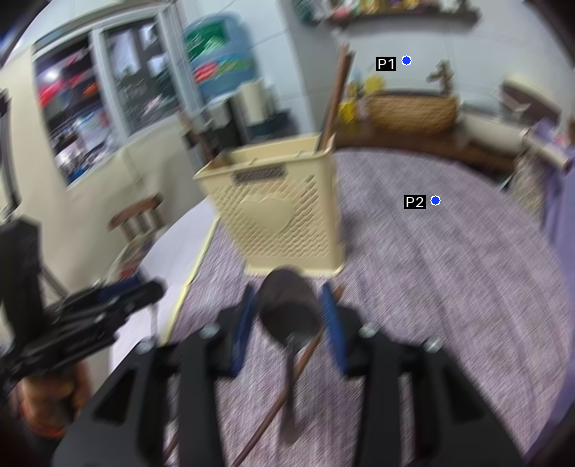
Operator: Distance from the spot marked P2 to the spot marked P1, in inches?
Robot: The 3D distance between the spot marked P1 and the spot marked P2 comes to 35.1 in.
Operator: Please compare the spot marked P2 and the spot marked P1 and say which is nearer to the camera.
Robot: Comparing the spot marked P2 and the spot marked P1, the smaller distance from the camera belongs to the spot marked P2.
